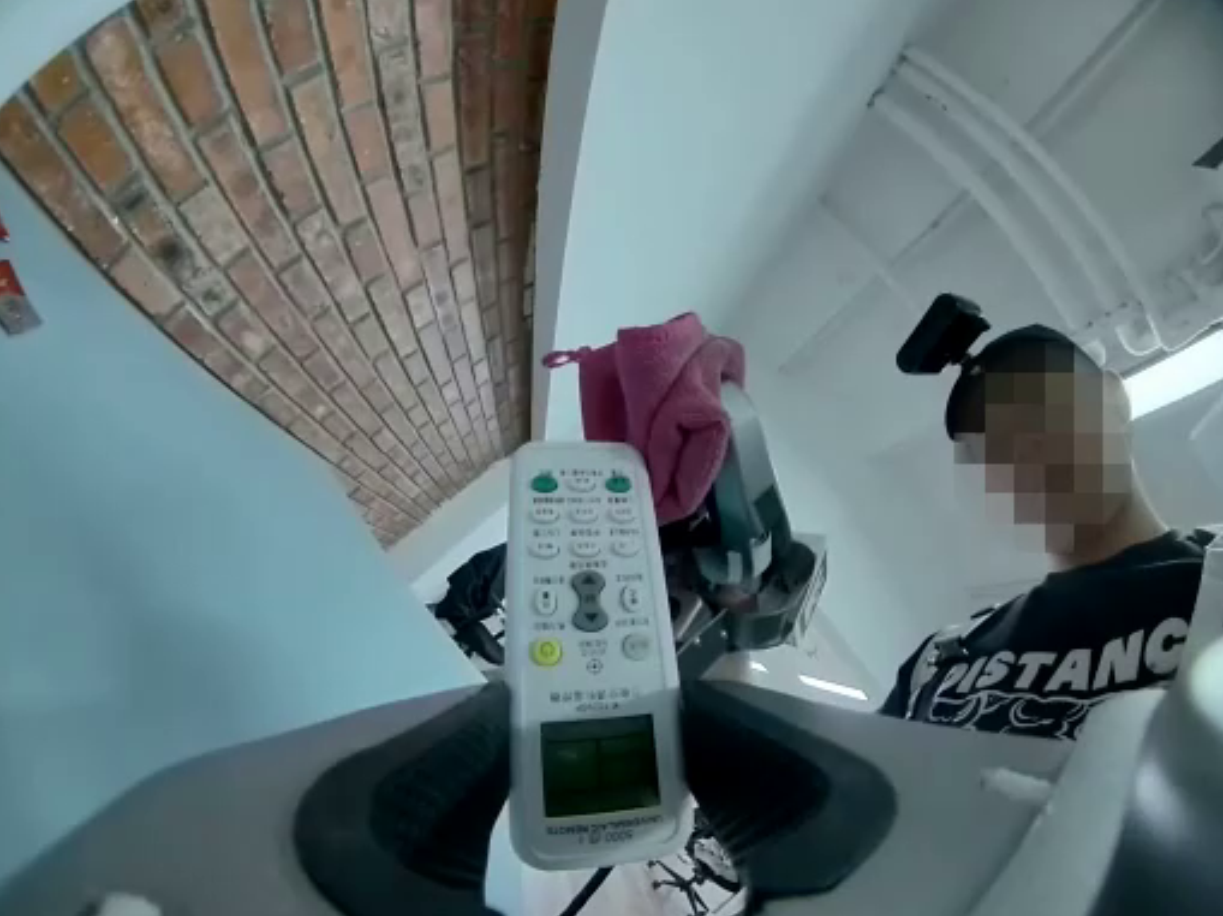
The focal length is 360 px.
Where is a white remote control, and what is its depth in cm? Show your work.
Pixel: (587, 650)
Edge pixels: (505, 657), (675, 651)
Apparent size = sqrt((675 - 505)**2 + (657 - 651)**2) = 170 px
Actual size ~ 5.1 cm
Depth = focal length * actual size / apparent size = 360 * 5.1 / 170 = 10.8 cm
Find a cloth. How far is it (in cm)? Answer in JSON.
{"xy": [647, 395], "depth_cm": 12.0}
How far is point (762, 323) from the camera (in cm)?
222.8
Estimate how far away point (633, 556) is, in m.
0.11
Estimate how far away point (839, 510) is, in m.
2.23
